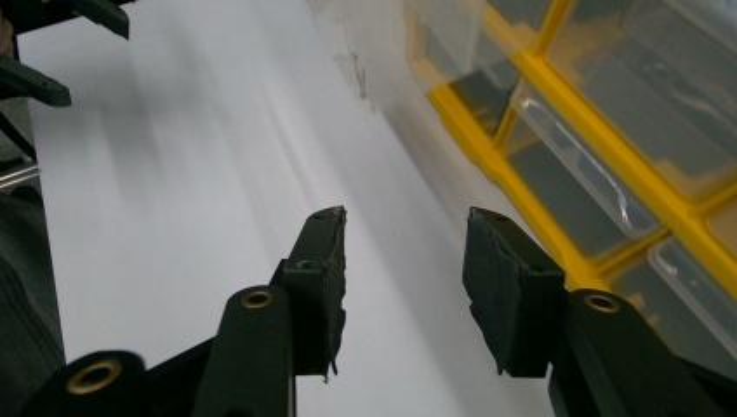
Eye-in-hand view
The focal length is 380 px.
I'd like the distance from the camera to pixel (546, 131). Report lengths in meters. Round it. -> 0.23 m
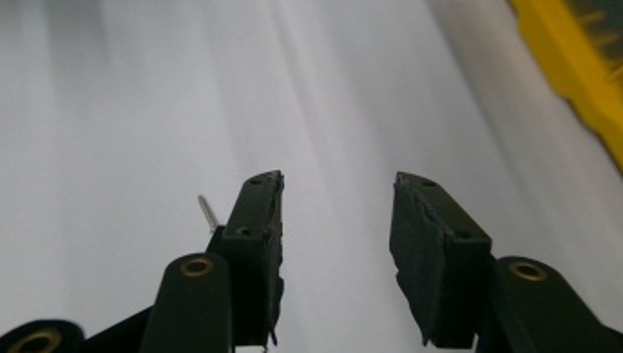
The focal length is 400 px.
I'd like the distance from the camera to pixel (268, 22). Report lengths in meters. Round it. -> 0.27 m
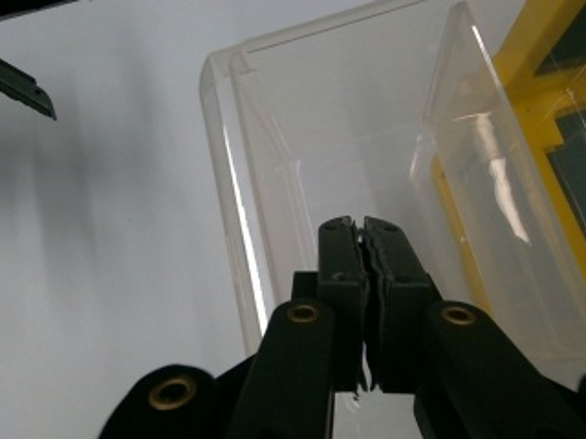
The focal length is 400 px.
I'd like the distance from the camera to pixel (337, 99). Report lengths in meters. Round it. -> 0.15 m
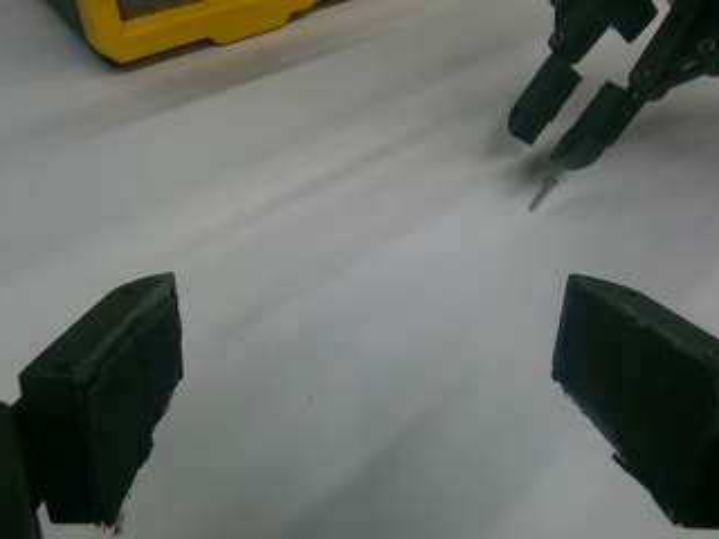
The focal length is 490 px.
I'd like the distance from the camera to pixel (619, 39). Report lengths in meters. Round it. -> 0.39 m
